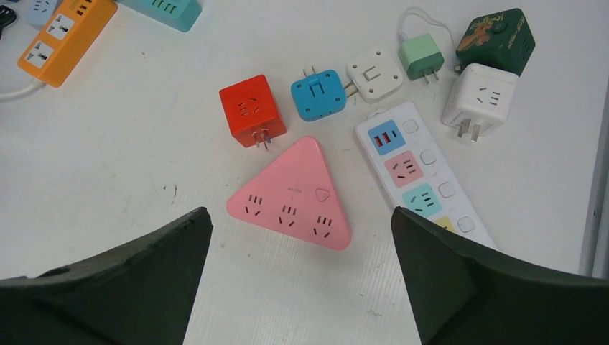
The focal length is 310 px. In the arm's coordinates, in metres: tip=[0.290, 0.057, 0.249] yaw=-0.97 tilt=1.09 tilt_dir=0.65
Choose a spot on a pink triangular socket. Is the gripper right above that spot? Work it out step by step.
Pink triangular socket: pixel (286, 201)
Spot straight below the gripper: (323, 228)
Offset right in the image: about -0.042 m
Offset up in the image: about 0.030 m
Image right, in the arm's axes = (cos(yaw), sin(yaw)) = (cos(-0.97), sin(-0.97)) = (0.565, -0.825)
Image up, in the arm's axes = (-sin(yaw), cos(yaw)) = (0.825, 0.565)
Move = offset right * image right + offset up * image up = -0.042 * (0.565, -0.825) + 0.030 * (0.825, 0.565) = (0.001, 0.052) m
Target = tip + move = (0.290, 0.057) + (0.001, 0.052) = (0.291, 0.109) m
Length of the move = sqrt(0.001^2 + 0.052^2) = 0.052 m
Lined up (within 0.02 m)? 0.052 >= 0.02, so no
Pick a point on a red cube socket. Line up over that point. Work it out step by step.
Red cube socket: pixel (254, 120)
Spot straight below the gripper: (323, 228)
Offset right in the image: about -0.075 m
Offset up in the image: about 0.121 m
Image right, in the arm's axes = (cos(yaw), sin(yaw)) = (cos(-0.97), sin(-0.97)) = (0.565, -0.825)
Image up, in the arm's axes = (-sin(yaw), cos(yaw)) = (0.825, 0.565)
Move = offset right * image right + offset up * image up = -0.075 * (0.565, -0.825) + 0.121 * (0.825, 0.565) = (0.057, 0.130) m
Target = tip + move = (0.290, 0.057) + (0.057, 0.130) = (0.347, 0.187) m
Length of the move = sqrt(0.057^2 + 0.130^2) = 0.142 m
Lined up before moving (within 0.02 m)? 0.142 >= 0.02, so no
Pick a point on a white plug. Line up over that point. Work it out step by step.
White plug: pixel (478, 104)
Spot straight below the gripper: (323, 228)
Offset right in the image: about 0.170 m
Offset up in the image: about 0.128 m
Image right, in the arm's axes = (cos(yaw), sin(yaw)) = (cos(-0.97), sin(-0.97)) = (0.565, -0.825)
Image up, in the arm's axes = (-sin(yaw), cos(yaw)) = (0.825, 0.565)
Move = offset right * image right + offset up * image up = 0.170 * (0.565, -0.825) + 0.128 * (0.825, 0.565) = (0.202, -0.068) m
Target = tip + move = (0.290, 0.057) + (0.202, -0.068) = (0.492, -0.011) m
Length of the move = sqrt(0.202^2 + (-0.068)^2) = 0.213 m
Lined up before moving (within 0.02 m)? 0.213 >= 0.02, so no
